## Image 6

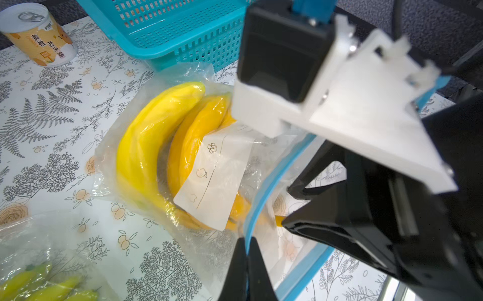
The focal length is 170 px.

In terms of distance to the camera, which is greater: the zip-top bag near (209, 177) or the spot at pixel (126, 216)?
the spot at pixel (126, 216)

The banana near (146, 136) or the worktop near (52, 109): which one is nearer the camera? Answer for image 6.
the banana

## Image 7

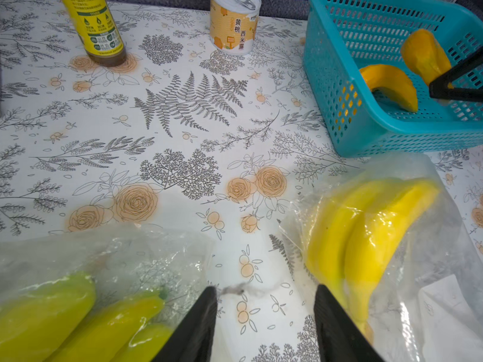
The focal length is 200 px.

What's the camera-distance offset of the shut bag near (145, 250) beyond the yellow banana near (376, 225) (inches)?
2.1 inches

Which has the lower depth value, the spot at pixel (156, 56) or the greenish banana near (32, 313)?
the greenish banana near (32, 313)

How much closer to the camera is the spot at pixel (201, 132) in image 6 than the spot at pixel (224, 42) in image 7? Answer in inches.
6.0 inches

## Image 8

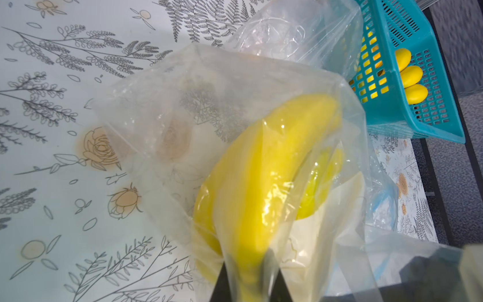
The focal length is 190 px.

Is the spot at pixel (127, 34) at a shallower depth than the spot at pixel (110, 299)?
no

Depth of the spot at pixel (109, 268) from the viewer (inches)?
5.0 inches

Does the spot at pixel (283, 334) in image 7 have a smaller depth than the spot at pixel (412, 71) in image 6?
no

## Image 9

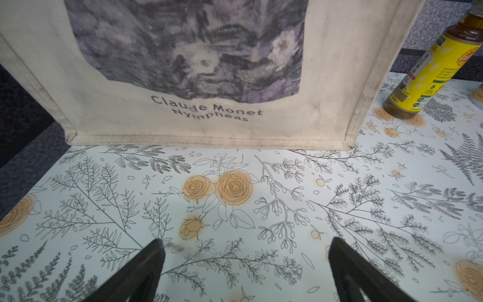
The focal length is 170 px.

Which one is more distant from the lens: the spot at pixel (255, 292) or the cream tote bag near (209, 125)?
the cream tote bag near (209, 125)

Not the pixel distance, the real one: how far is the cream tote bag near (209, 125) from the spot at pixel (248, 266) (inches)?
5.3 inches

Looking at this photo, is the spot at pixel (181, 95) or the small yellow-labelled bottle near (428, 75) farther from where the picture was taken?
the small yellow-labelled bottle near (428, 75)

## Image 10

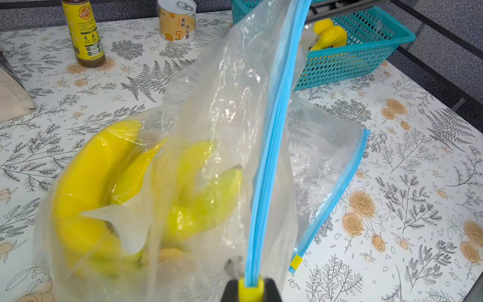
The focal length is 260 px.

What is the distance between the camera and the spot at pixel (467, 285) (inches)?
13.0 inches

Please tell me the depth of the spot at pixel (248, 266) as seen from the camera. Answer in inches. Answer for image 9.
5.7 inches

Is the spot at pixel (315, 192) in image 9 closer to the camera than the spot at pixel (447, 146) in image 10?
yes

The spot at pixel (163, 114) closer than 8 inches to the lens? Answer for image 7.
no

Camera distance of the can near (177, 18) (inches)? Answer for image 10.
19.6 inches

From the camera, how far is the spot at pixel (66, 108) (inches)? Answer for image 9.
7.1 inches

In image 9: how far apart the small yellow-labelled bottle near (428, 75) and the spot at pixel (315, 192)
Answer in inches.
8.0 inches

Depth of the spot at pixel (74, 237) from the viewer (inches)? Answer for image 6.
8.0 inches

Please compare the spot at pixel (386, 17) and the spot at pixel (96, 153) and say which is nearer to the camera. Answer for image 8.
the spot at pixel (96, 153)

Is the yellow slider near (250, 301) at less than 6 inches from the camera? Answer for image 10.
yes

